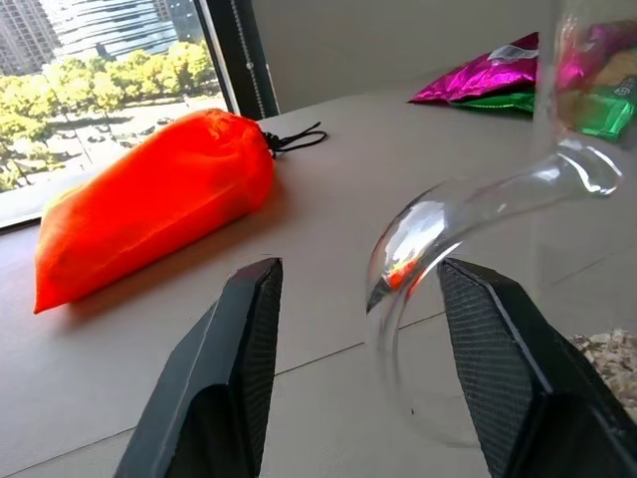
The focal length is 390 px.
From where the camera stands, is the point at <114, 271> or the point at <233, 84> closer?
=> point at <114, 271>
From where the camera stands, is the point at <473, 403> or the point at <124, 21> closer?
=> point at <473, 403>
From where the camera stands, is the point at <226, 335> or the point at <72, 25> closer?
=> point at <226, 335>
What distance is there between the point at <233, 84> and the point at <473, 403> (mm)?
=> 548
